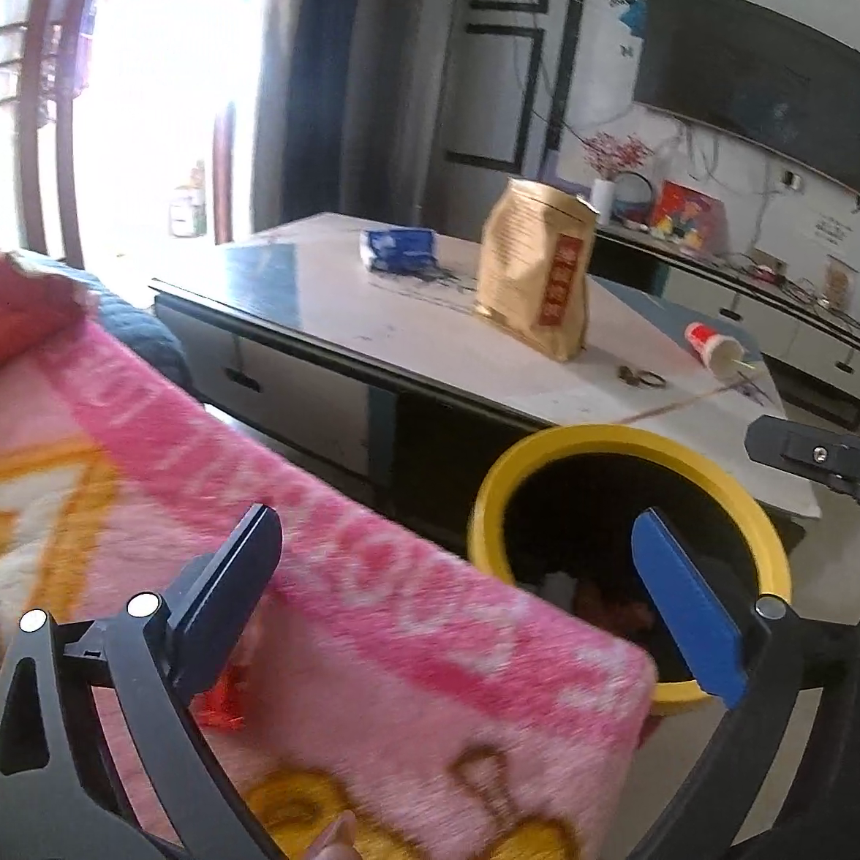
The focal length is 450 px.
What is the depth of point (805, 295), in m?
1.588
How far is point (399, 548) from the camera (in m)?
0.217
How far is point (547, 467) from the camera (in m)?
0.384
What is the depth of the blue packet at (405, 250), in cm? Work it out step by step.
True size ≈ 16.1 cm
Opposite edges: (360, 250), (434, 250)
Size in the image = 434 − 360 = 74 px
Depth = focal length × true size / size in the image = 450 × 16.1 / 74 = 97.9 cm
